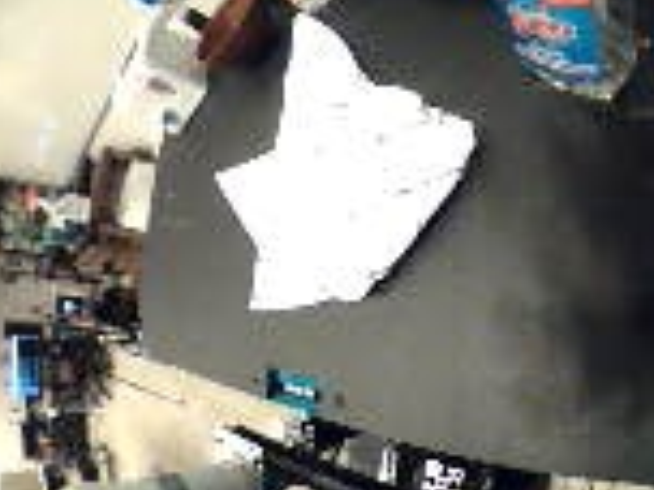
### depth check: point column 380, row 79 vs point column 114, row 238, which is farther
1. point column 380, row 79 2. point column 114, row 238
2. point column 114, row 238

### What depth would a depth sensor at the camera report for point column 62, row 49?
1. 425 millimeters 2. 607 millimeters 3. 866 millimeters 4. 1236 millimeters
3. 866 millimeters

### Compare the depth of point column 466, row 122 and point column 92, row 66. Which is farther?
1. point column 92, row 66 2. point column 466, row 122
1. point column 92, row 66

